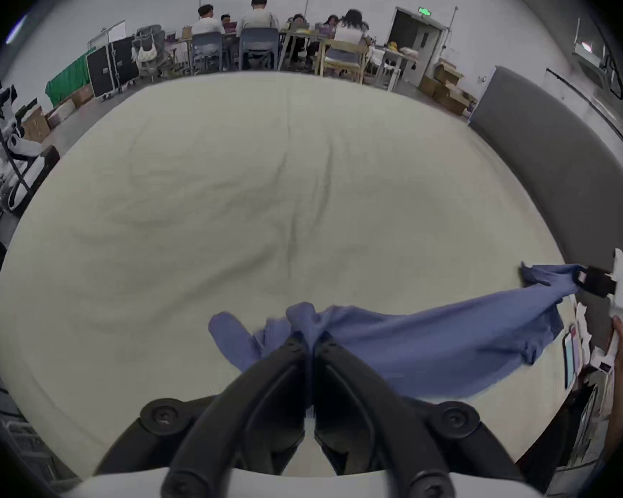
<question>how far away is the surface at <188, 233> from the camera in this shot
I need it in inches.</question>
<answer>Approx. 9.4 in</answer>
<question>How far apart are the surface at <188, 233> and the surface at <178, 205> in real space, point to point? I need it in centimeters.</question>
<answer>Approx. 6.0 cm</answer>
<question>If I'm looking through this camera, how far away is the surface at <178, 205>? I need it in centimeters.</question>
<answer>Approx. 26.0 cm</answer>
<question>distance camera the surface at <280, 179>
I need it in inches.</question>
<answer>Approx. 12.3 in</answer>
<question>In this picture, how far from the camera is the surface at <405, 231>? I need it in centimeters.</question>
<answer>Approx. 29.5 cm</answer>
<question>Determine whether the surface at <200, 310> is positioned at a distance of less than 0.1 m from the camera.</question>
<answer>No</answer>
